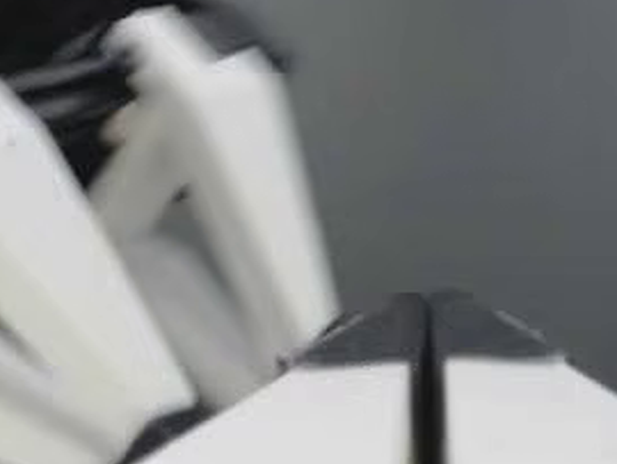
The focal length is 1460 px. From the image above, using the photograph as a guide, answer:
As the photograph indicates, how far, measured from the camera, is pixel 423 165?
470 mm

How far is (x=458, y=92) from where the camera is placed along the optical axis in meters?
0.49

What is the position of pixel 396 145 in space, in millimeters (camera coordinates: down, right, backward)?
(-28, 29, -474)

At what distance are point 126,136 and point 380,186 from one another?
0.22 metres

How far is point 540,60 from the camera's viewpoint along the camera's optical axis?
0.50 m

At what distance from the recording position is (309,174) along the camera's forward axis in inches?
18.29

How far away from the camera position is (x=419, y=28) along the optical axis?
0.51 m

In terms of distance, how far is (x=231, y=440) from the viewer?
0.280 feet

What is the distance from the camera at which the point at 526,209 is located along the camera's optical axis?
0.46 meters

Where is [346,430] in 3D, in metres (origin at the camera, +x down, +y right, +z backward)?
(0.012, 0.002, -0.086)

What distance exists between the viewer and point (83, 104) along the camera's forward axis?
24.2 cm

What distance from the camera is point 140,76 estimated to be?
0.25 m

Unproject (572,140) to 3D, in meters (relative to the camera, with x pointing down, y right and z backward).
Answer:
(-0.030, 0.087, -0.480)
